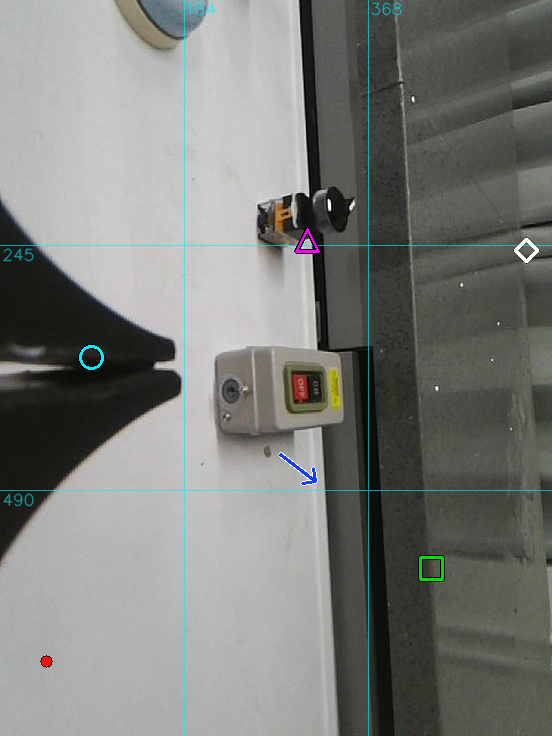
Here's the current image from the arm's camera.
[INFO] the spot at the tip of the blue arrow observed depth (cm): 50.2
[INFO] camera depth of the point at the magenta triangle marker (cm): 52.4
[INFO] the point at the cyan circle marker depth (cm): 8.1
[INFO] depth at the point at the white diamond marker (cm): 101.5
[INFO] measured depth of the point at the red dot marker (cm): 26.9
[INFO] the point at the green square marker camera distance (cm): 45.6
